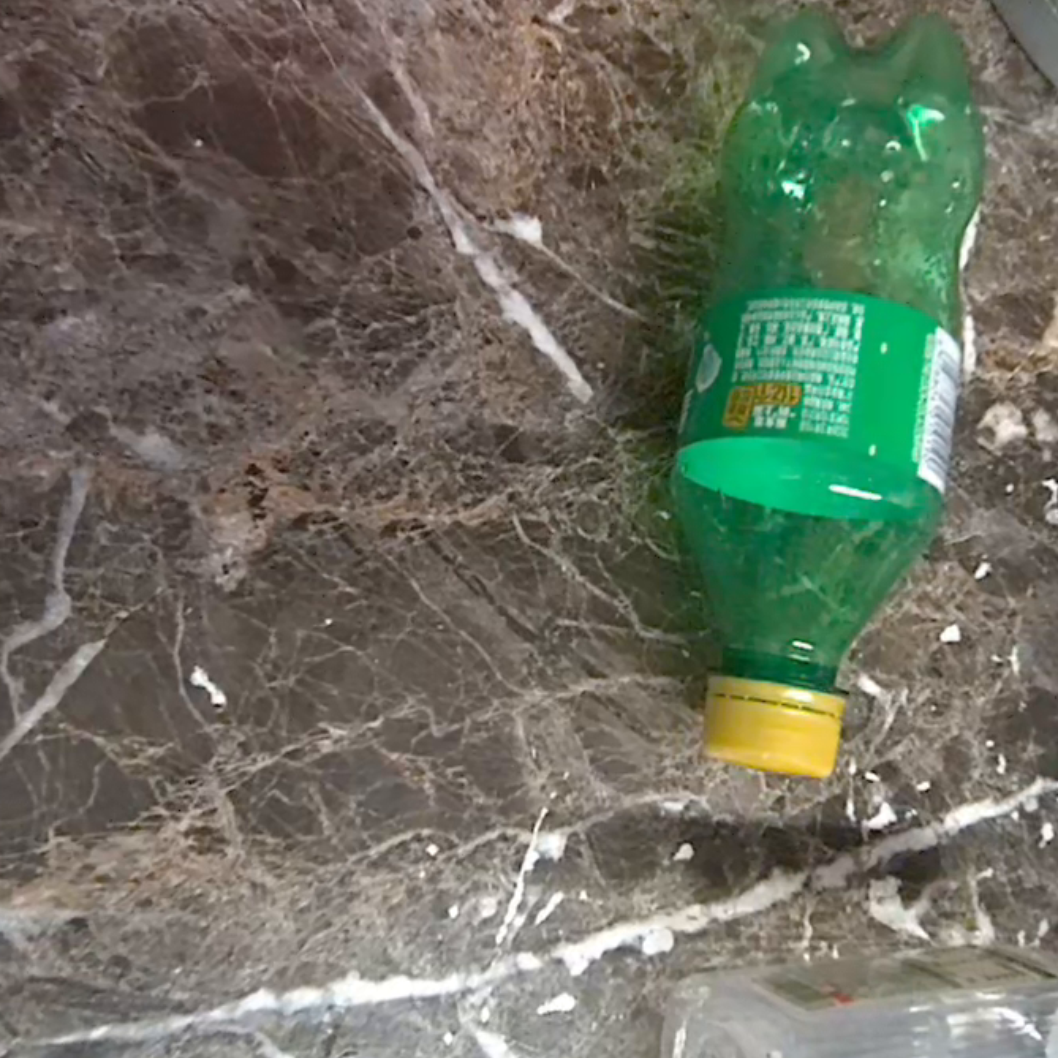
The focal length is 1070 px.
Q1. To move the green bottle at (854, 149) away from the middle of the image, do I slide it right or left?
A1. right

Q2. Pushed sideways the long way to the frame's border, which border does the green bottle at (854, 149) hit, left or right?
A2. left

